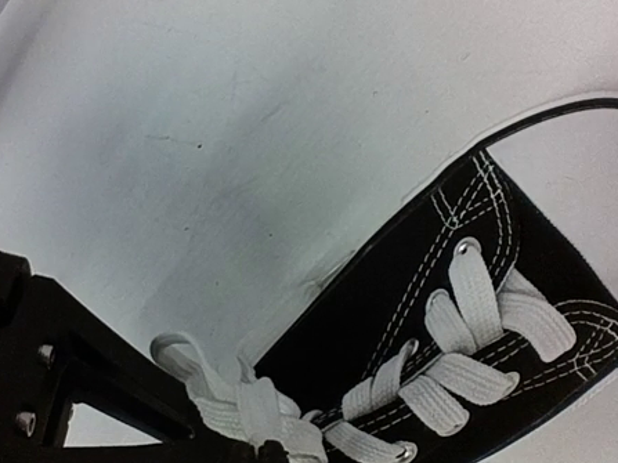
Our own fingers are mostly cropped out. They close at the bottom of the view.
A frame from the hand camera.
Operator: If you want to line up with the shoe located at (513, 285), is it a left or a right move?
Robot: Right
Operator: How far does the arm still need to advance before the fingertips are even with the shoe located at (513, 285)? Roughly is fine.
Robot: 3cm
